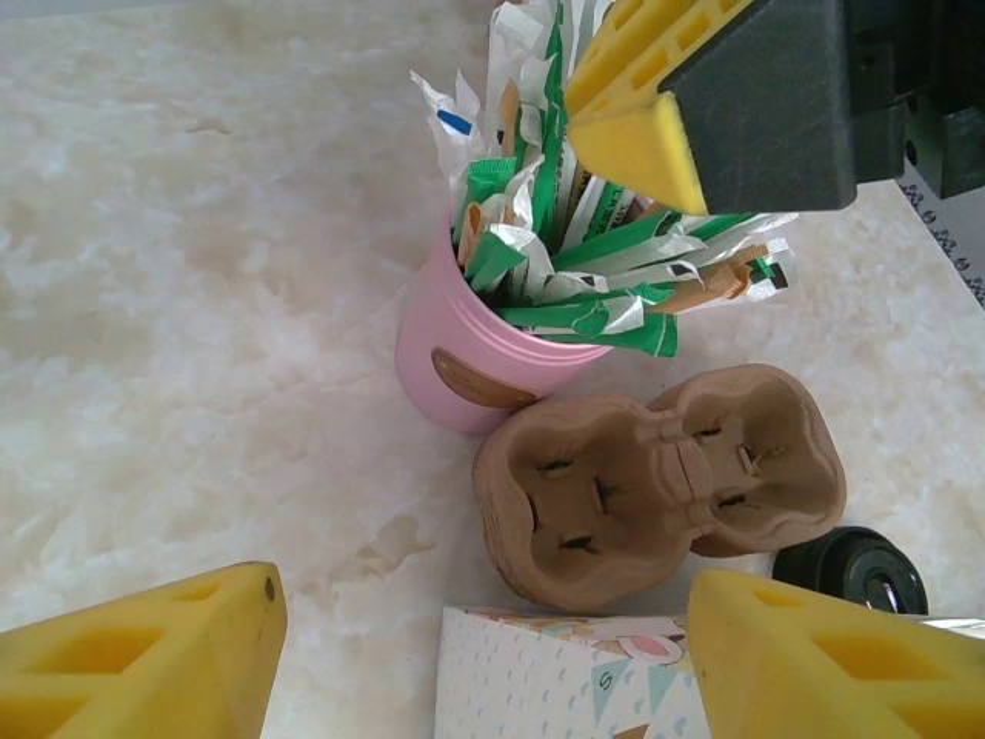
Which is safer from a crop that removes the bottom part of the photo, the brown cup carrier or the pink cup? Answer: the pink cup
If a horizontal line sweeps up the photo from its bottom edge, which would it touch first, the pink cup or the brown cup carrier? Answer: the brown cup carrier
